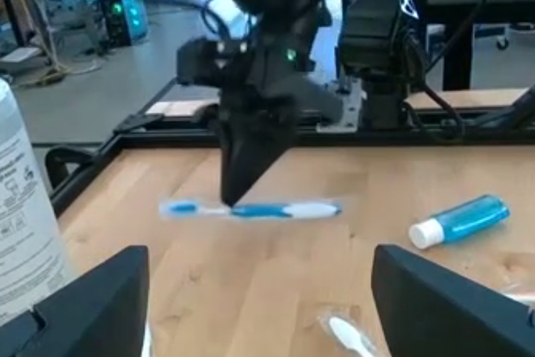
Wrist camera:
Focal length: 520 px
Question: If y counts upward from the bottom of the image, does min(y of the toothbrush at 346,333, y of the white cap at 424,231) equal the y of the toothbrush at 346,333?
a) no
b) yes
Answer: b) yes

Question: If you covered the half of the photo that doesn't show the white cap at 424,231, which half would stay visible, right or left?
a) right
b) left
Answer: a) right

